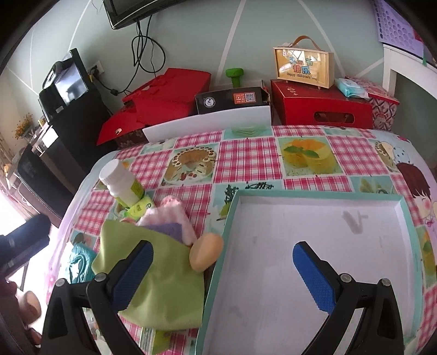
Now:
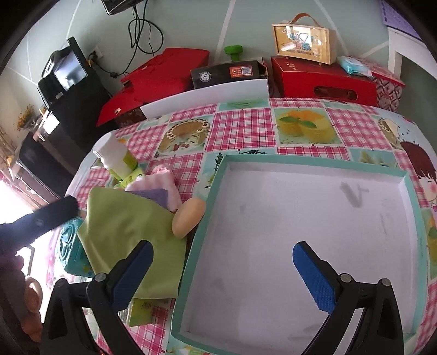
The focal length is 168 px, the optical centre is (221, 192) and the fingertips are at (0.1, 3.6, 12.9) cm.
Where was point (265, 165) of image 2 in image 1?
[274, 199]
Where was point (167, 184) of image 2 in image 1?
[180, 217]
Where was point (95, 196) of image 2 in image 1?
[109, 229]
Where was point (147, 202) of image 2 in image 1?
[163, 237]
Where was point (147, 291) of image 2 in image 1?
[169, 323]
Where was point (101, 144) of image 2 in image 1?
[108, 171]
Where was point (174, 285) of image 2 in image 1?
[197, 317]
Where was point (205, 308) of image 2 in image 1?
[224, 333]
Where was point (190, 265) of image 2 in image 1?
[210, 297]
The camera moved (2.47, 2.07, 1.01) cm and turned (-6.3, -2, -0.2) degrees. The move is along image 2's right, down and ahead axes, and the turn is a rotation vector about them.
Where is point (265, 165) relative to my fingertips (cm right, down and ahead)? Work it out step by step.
Match in image 1: (274, 199)
Lens distortion: small
Without the rotation = (274, 199) rotated by (6.3, 2, 0.2) degrees = (281, 181)
Disparity in x = 281 - 265 = 16 px
Pixels from centre = 281 - 221 = 60 px
Depth = (focal length × move right - pixels from centre × move ahead) / disparity = (168 × 2.47 - 60 × 1.01) / 16 = (414.96 - 60.6) / 16 = 354.36 / 16 = 22.1 cm
Right of the camera ≈ 5.9 cm
Down from the camera ≈ -3.7 cm
From the fingertips = (right, down, depth) - fingertips = (5.9, -3.7, 22.1) - (0.1, 3.6, 12.9) = (5.8, -7.3, 9.2) cm
Is that point where the fingertips would close? no
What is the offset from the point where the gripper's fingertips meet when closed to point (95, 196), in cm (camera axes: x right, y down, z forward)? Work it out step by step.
Match in image 1: (109, 229)
Lens distortion: too large to triangulate
Depth ≈ 16.0 cm
Right of the camera ≈ -15.1 cm
Down from the camera ≈ 0.5 cm
From the fingertips = (right, down, depth) - fingertips = (-15.1, 0.5, 16.0) - (0.1, 3.6, 12.9) = (-15.2, -3.1, 3.1) cm
Is that point where the fingertips would close? no
